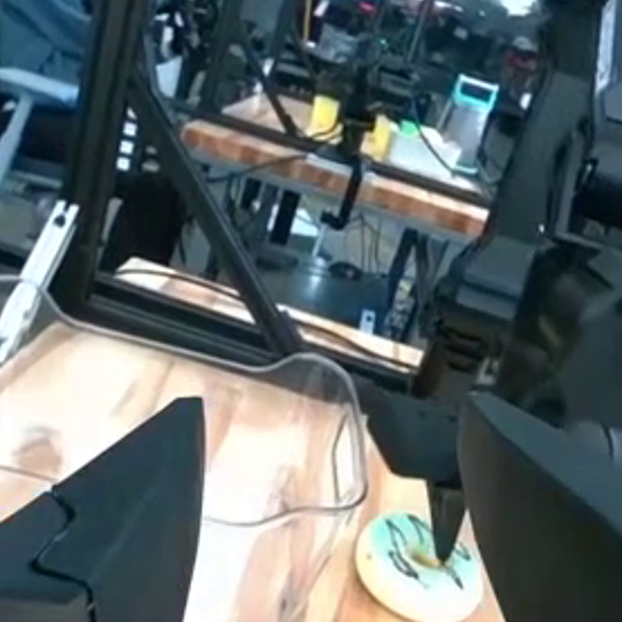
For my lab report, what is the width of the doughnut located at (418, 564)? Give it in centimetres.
5.1
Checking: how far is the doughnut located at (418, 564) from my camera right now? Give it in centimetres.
45.4
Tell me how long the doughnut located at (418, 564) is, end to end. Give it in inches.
3.1
